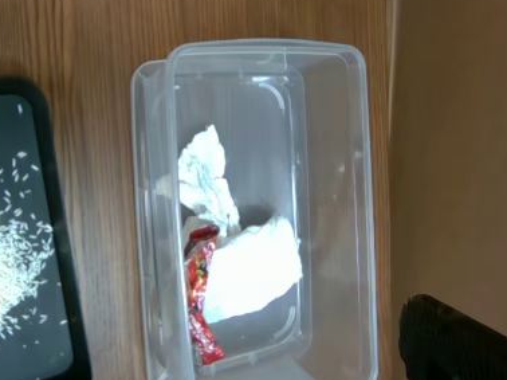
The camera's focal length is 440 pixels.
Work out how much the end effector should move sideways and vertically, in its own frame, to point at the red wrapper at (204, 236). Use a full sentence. The alignment correction needed for the red wrapper at (204, 236) in gripper coordinates is 7 millimetres to the right and 156 millimetres down.
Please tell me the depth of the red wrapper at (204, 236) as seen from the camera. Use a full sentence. The depth of the red wrapper at (204, 236) is 379 millimetres.
